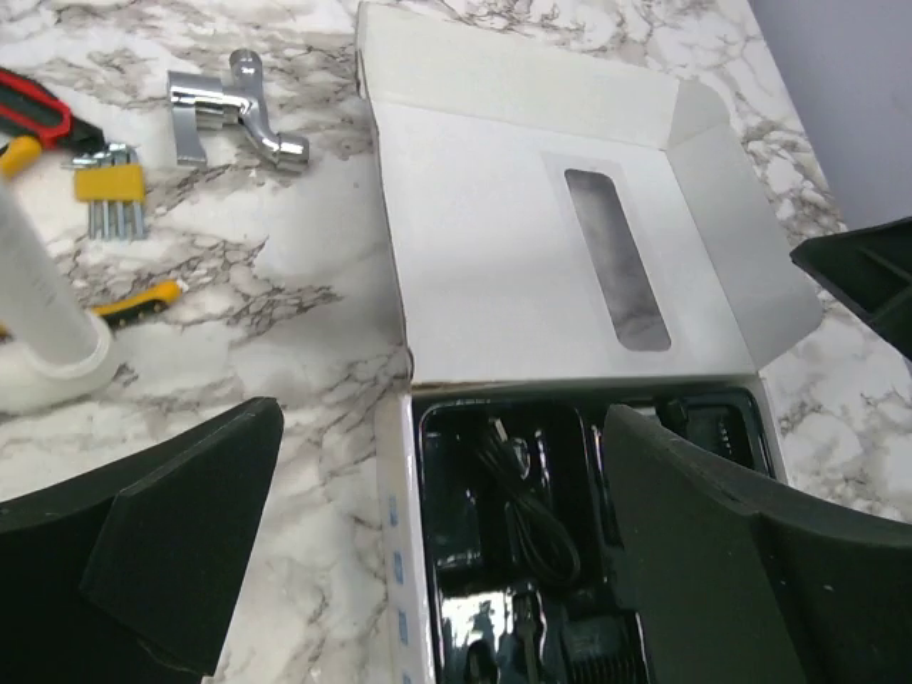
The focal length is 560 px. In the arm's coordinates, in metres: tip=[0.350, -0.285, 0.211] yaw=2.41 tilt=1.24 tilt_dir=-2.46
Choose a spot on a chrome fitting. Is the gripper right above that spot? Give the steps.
Chrome fitting: pixel (230, 116)
Going straight down, the gripper lands at: (316, 483)
Gap right in the picture ≈ -0.073 m
Gap up in the picture ≈ 0.214 m
Picture right, in the arm's axes = (cos(yaw), sin(yaw)) = (cos(2.41), sin(2.41)) = (-0.744, 0.668)
Picture up, in the arm's axes = (-sin(yaw), cos(yaw)) = (-0.668, -0.744)
Move = gap right · picture right + gap up · picture up = -0.073 · (-0.744, 0.668) + 0.214 · (-0.668, -0.744) = (-0.089, -0.208) m
Target = tip + move = (0.350, -0.285) + (-0.089, -0.208) = (0.261, -0.493) m
Length of the move = √((-0.089)² + (-0.208)²) = 0.226 m
Lined up (within 0.02 m)? 0.226 ≥ 0.02, so no
